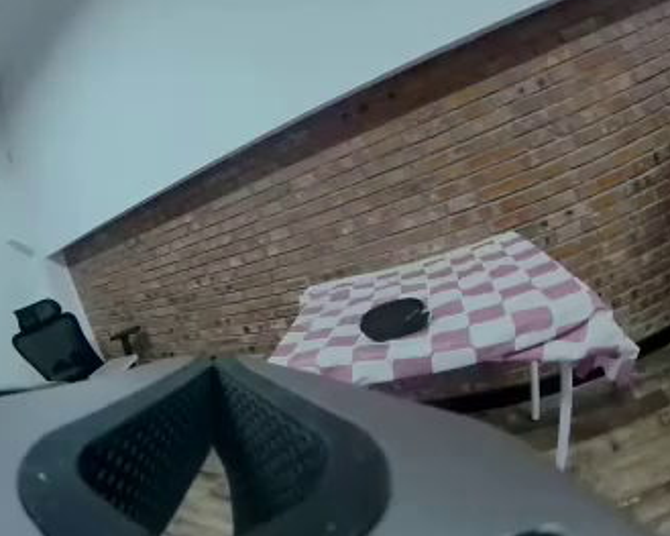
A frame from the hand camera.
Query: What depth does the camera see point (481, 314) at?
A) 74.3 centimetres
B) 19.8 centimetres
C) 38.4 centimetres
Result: A)
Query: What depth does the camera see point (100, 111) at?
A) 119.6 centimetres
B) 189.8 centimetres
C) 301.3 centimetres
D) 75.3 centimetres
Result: A)
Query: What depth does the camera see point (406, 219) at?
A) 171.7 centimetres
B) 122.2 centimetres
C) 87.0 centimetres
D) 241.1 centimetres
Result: B)
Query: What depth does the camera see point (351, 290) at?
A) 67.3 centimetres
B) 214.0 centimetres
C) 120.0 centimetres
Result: C)
